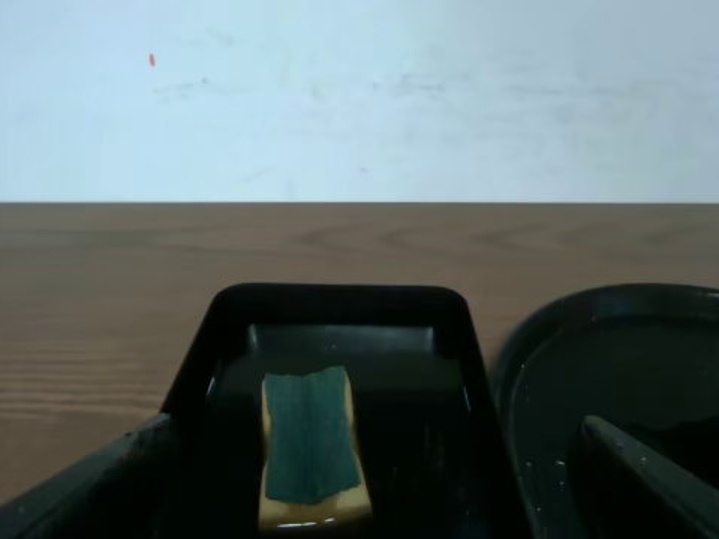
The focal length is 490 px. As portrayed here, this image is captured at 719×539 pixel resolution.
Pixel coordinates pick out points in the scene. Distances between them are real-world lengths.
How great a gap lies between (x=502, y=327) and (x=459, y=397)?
0.098 m

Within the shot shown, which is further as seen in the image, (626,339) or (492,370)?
(626,339)

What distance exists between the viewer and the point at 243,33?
1.691 feet

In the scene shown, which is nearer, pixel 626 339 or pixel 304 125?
pixel 626 339

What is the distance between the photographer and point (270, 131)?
568 millimetres

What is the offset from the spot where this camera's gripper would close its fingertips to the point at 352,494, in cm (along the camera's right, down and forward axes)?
(-0.6, 7.8, 14.4)

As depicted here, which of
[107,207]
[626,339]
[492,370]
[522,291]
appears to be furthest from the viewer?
[107,207]

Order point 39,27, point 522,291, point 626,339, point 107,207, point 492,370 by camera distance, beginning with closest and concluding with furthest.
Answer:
point 492,370, point 626,339, point 522,291, point 39,27, point 107,207

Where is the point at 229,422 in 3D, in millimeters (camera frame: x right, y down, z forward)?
(-81, 96, 308)

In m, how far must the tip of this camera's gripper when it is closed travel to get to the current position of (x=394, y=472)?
0.200

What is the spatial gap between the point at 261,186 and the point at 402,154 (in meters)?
0.176

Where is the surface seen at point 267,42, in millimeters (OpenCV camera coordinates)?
(-98, -242, 520)

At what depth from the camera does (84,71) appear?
534mm

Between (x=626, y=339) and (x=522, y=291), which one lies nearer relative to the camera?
(x=626, y=339)

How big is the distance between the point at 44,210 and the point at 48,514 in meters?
0.639

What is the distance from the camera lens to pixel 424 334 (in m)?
0.374

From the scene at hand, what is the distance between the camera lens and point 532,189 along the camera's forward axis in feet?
2.011

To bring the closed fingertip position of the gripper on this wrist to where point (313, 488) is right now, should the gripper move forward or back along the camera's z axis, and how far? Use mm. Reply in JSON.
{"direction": "forward", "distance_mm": 145}

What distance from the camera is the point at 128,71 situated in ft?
1.751

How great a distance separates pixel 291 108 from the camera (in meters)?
0.555

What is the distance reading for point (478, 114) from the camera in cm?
56.3

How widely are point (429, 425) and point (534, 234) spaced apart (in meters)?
0.316

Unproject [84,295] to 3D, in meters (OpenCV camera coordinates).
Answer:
(-0.243, 0.023, 0.436)

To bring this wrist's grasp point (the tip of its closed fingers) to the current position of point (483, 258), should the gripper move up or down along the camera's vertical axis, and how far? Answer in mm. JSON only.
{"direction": "up", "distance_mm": 45}

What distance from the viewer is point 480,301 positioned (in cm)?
42.9

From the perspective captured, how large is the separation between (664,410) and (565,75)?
39.1cm

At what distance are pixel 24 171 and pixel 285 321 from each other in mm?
433
